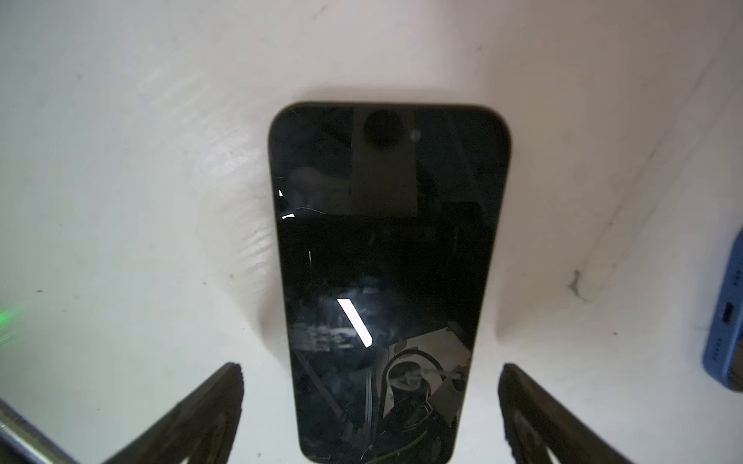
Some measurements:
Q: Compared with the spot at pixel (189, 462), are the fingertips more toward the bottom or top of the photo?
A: Top
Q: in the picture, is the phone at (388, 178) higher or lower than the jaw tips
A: Higher
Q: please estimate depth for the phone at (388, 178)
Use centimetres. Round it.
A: 8 cm
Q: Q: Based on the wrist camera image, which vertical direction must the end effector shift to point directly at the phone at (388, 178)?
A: Up
